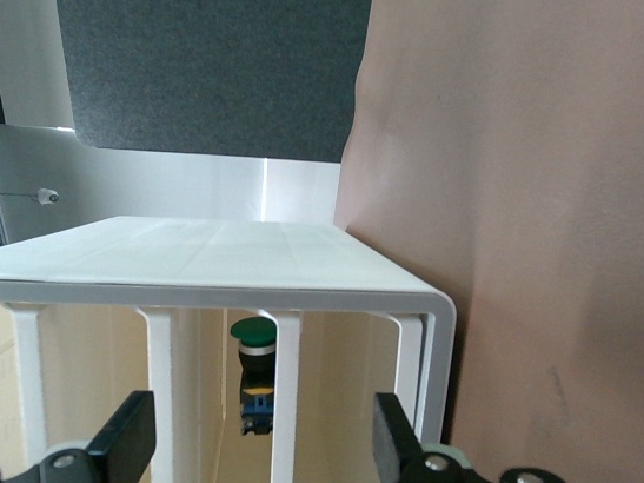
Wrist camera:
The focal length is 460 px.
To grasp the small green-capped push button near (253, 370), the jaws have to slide left.
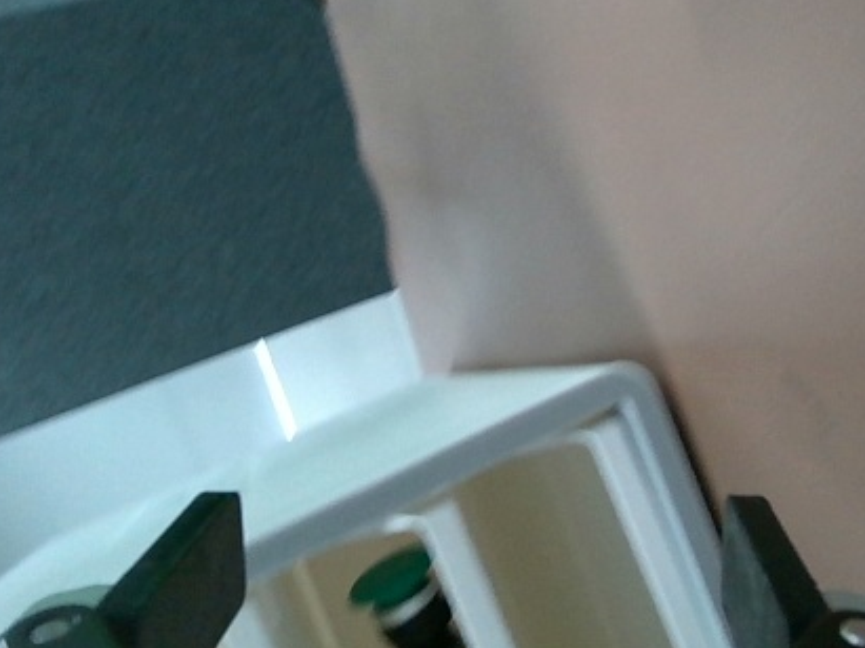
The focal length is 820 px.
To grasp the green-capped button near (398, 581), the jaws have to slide left.
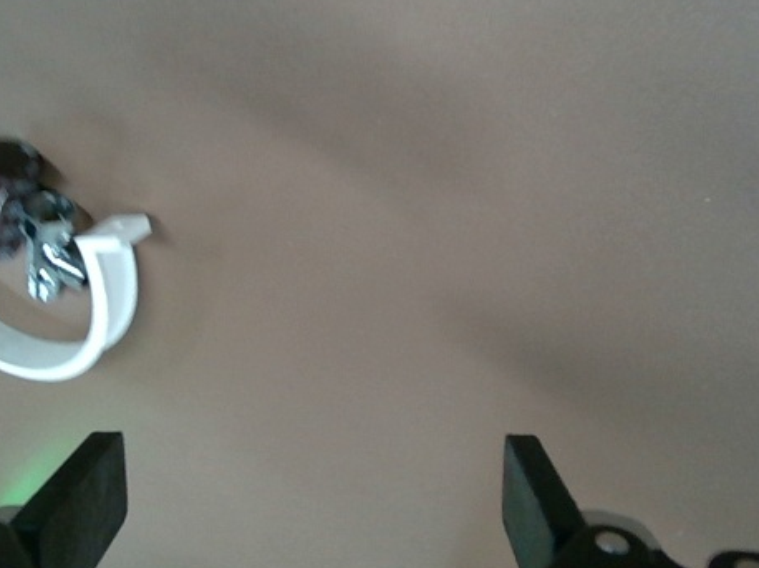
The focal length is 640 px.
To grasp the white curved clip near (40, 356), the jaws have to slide left.
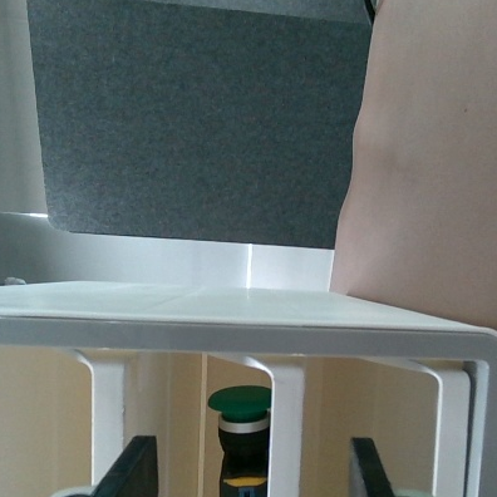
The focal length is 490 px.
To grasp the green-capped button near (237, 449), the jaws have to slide left.
